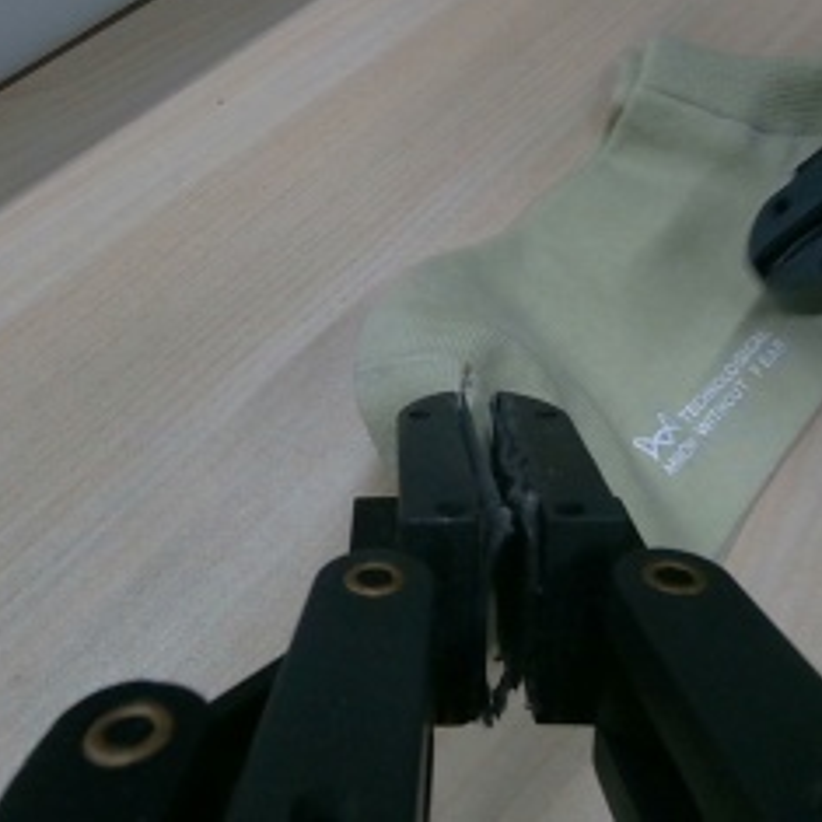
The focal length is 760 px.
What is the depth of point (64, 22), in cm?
18.8
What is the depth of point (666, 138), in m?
0.194
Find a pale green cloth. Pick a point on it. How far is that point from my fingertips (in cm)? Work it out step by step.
Where the fingertips would meet: at (481, 453), depth ≈ 11.4 cm
Pale green cloth: at (599, 313), depth ≈ 17.5 cm
Forward = object depth − fingertip depth = 17.5 − 11.4 = 6.1 cm
Right of the fingertips ≈ 3.3 cm
Down from the fingertips ≈ -2.8 cm
Total distance = √(forward² + right² + down²) = √(6.1² + 3.3² + (-2.8)²) = 7.5 cm
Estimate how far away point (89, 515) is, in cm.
14.4
